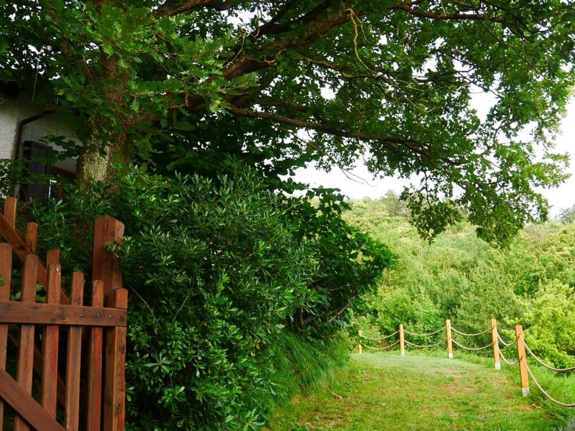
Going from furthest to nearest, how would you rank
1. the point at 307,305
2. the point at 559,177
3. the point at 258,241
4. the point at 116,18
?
the point at 559,177
the point at 307,305
the point at 258,241
the point at 116,18

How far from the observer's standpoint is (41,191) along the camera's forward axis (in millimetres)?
11691

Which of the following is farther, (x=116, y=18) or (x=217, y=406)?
(x=217, y=406)

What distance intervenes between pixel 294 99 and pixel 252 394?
5170mm

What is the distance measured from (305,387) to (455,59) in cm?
611

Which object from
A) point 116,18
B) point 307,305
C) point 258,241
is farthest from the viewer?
point 307,305

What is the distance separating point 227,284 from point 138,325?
2.74 ft

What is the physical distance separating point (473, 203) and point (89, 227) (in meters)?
6.47

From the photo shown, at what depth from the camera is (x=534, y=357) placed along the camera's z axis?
1145cm

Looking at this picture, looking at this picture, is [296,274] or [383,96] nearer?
[296,274]

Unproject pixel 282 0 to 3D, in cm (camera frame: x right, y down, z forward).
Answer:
(-6, -298, 815)

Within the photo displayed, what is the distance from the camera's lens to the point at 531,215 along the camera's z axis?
9.93 meters

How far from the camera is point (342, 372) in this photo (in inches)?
453

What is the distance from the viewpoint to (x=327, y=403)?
970 centimetres

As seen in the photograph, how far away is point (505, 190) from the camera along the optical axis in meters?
9.79

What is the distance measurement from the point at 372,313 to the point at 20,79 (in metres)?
7.73

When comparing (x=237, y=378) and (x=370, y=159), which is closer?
(x=237, y=378)

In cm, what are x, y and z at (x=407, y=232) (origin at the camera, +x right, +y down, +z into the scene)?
(783, 113, 3803)

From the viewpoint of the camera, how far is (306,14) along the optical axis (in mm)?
8101

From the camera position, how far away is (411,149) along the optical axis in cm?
996

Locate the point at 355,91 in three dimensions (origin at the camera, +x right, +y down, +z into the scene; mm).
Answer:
(1099, -2001, 9436)

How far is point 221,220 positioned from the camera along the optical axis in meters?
5.33

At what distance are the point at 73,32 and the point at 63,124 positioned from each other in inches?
383
